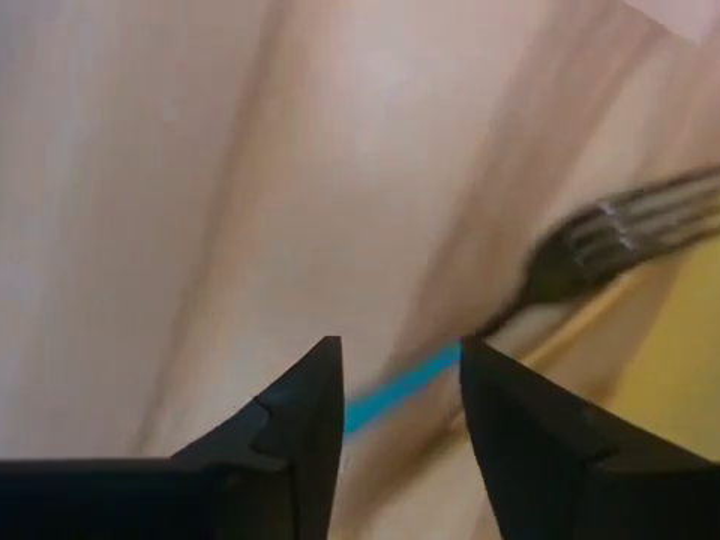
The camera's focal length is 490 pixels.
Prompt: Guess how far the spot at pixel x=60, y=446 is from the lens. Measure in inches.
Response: 5.0 inches or so.

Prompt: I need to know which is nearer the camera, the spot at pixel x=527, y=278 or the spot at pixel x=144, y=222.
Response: It looks like the spot at pixel x=144, y=222 is nearer.

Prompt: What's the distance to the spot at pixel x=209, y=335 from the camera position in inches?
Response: 5.0 inches or so.

